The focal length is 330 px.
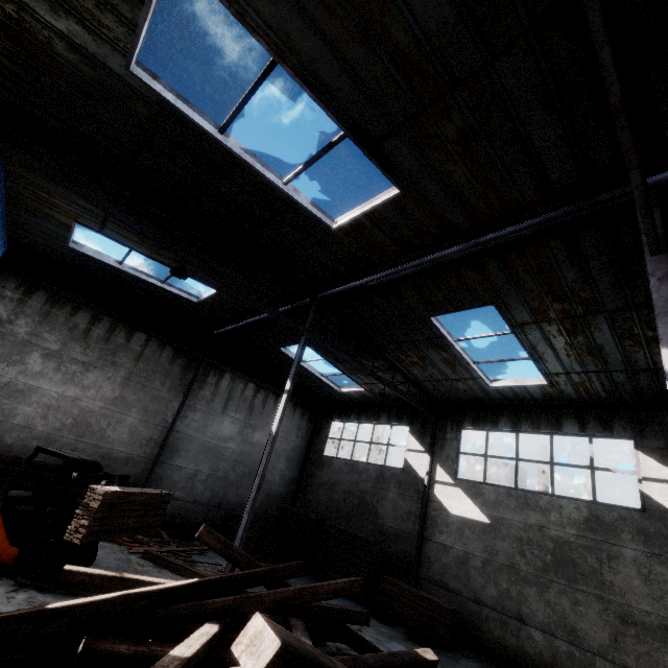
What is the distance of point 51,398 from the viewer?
484 inches

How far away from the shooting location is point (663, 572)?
8484 millimetres

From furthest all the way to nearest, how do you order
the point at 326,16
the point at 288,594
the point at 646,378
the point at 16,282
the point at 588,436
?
the point at 16,282 > the point at 588,436 > the point at 646,378 > the point at 288,594 > the point at 326,16

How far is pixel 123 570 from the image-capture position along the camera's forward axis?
8.80 metres

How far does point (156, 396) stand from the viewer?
14672 millimetres

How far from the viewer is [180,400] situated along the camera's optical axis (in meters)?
15.3

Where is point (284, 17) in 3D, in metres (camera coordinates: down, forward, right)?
(-3.95, 4.16, -0.62)

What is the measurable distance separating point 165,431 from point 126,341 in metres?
4.23

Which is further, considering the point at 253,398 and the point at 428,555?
the point at 253,398

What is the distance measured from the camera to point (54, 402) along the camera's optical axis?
12.3 meters

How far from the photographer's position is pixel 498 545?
1116 cm

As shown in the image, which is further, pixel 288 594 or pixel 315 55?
pixel 288 594

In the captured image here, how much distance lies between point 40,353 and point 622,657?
19.8m

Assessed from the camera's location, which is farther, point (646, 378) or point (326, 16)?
point (646, 378)

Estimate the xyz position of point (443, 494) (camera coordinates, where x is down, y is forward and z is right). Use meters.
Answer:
(6.33, 13.20, 4.31)

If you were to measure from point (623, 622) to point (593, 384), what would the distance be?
6100 mm

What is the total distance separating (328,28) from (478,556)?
1442 cm

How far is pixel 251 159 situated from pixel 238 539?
8.52m

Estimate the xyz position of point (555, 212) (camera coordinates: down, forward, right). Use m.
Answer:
(-2.25, 6.18, 4.11)

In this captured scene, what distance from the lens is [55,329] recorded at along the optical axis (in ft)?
41.5

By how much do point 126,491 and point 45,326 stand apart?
885 cm

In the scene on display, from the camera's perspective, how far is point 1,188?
841 centimetres

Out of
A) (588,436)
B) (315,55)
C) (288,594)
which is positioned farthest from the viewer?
(588,436)
